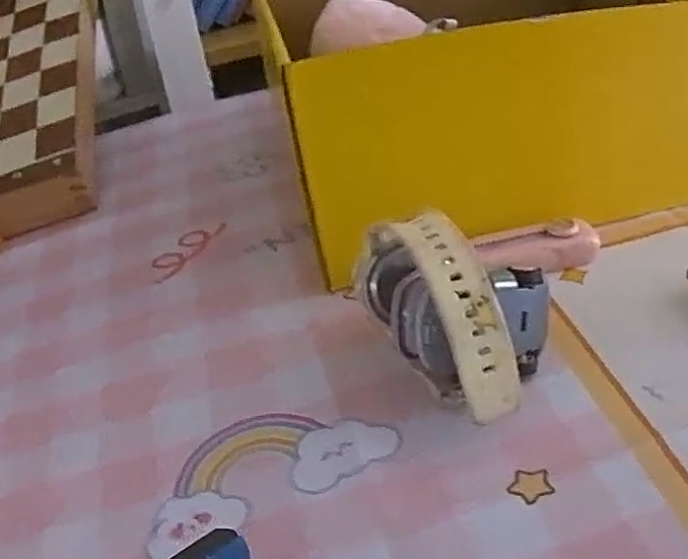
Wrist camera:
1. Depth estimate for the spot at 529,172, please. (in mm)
Approximately 353 mm
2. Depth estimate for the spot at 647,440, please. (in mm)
Approximately 258 mm
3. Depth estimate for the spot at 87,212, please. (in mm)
Approximately 506 mm
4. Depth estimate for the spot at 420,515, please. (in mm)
Approximately 251 mm
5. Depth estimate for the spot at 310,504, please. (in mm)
Approximately 265 mm
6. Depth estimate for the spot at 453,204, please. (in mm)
Approximately 355 mm
